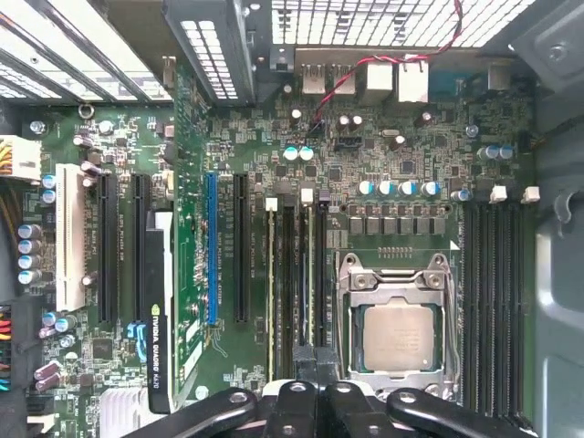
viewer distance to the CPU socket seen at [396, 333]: 22 centimetres
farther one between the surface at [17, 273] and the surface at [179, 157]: the surface at [17, 273]
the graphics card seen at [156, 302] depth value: 15 centimetres
